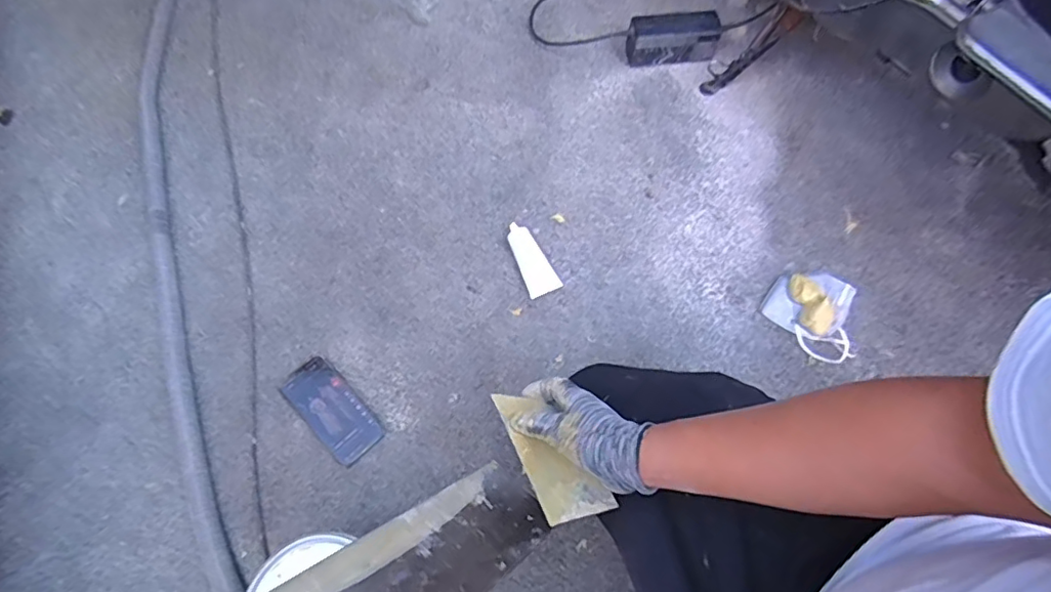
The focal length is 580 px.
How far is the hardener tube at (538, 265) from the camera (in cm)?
91.3
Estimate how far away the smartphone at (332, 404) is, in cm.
82.7
